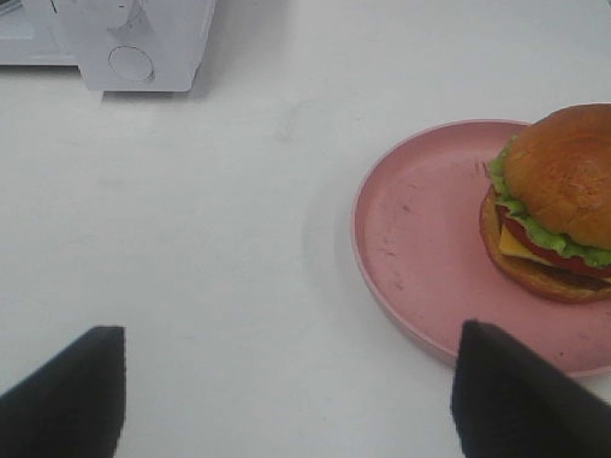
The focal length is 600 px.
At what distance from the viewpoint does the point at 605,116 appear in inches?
13.34

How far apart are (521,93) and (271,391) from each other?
0.345 m

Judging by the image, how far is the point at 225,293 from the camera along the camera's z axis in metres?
0.405

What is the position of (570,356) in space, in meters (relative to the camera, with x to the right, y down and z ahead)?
(0.158, 0.076, 0.368)

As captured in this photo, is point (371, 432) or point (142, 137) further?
point (142, 137)

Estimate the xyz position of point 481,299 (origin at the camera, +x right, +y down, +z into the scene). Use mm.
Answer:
(114, 46, 394)

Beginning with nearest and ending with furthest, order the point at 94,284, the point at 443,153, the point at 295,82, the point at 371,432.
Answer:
the point at 371,432, the point at 94,284, the point at 443,153, the point at 295,82

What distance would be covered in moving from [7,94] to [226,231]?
0.266 meters

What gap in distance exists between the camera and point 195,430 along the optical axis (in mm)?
347

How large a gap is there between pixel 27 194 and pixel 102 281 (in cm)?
11.3

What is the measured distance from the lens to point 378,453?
337mm

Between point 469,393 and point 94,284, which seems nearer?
point 469,393

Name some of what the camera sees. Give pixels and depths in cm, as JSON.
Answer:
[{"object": "round pink plate", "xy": [422, 247], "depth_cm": 42.1}, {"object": "burger", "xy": [581, 197], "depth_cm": 33.1}]

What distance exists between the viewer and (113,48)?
477 millimetres

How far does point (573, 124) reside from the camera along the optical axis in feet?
1.126

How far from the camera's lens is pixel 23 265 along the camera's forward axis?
1.388 ft

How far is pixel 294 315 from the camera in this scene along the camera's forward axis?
394 millimetres

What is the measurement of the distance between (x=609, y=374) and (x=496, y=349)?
307 mm
